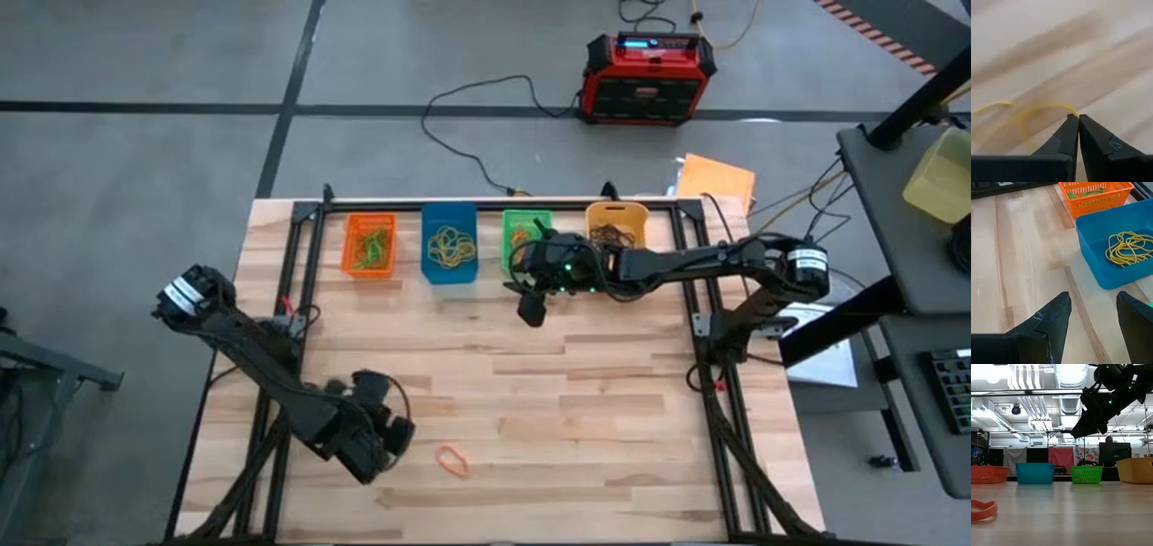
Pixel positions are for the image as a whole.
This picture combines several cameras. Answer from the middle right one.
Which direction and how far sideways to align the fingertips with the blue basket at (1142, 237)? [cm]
right 11.4 cm

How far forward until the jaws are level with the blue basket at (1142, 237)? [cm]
approx. 24.0 cm

